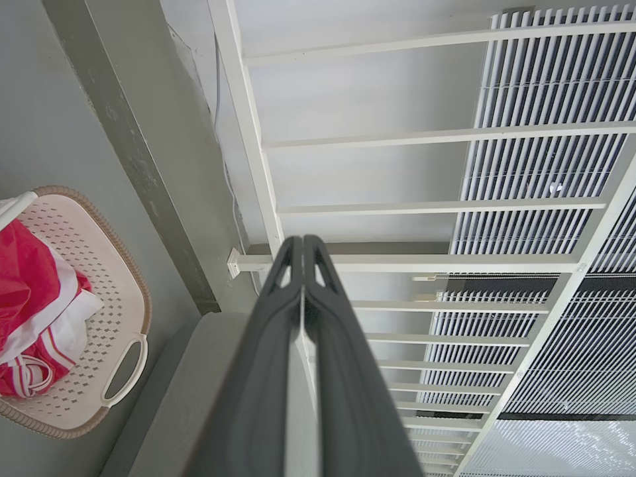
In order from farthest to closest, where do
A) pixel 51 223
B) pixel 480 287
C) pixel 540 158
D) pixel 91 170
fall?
1. pixel 480 287
2. pixel 540 158
3. pixel 91 170
4. pixel 51 223

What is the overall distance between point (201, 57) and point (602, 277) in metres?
1.337

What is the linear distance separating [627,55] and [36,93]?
1.043m

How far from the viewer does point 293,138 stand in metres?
0.972

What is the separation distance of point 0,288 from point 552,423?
2.019 m

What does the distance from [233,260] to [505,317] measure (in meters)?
0.915

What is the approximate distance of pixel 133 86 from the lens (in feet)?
1.822

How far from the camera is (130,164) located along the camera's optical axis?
0.620m

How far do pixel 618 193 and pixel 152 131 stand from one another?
1003 mm

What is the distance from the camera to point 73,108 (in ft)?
1.650

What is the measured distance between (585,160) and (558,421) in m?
1.370

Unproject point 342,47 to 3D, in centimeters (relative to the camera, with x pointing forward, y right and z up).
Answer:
(56.9, 4.4, 34.2)

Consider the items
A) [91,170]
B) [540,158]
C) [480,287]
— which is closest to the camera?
[91,170]

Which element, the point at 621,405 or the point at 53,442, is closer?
the point at 53,442

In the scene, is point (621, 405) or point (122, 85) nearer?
point (122, 85)

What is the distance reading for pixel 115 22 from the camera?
50.6cm

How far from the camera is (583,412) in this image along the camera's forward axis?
151.8cm

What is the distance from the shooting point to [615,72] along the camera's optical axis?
0.635 metres

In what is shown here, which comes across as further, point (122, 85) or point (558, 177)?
point (558, 177)

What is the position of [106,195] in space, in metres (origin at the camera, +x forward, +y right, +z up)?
(0.583, -0.405, 0.083)

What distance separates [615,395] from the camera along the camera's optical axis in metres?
1.412

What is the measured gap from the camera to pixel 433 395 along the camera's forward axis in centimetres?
142.7

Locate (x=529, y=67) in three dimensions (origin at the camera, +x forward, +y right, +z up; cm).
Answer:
(65.5, 42.2, 34.3)
